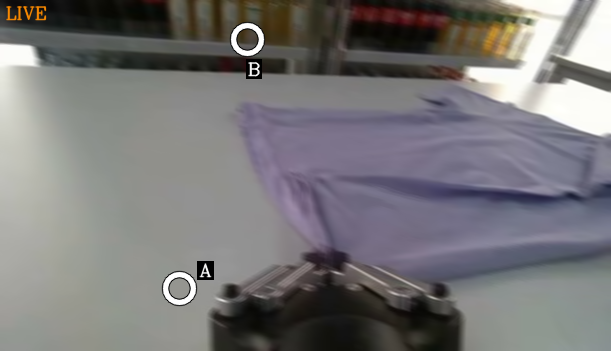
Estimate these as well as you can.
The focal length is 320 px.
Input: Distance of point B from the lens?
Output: Roughly 99.7 cm.
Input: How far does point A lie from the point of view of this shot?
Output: It's 19.5 cm away.
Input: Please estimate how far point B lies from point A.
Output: 95.9 cm or so.
